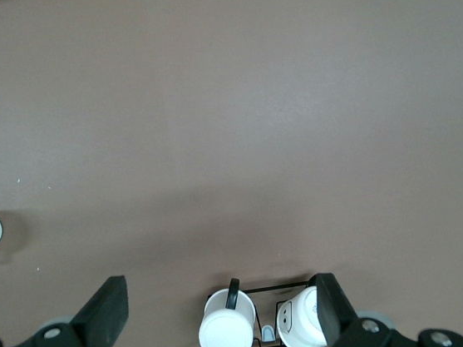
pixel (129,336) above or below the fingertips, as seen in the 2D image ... below
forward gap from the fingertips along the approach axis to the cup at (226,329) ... 0.325 metres
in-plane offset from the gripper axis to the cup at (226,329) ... left: 0.014 metres / down: 0.249 metres
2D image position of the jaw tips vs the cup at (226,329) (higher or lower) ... higher
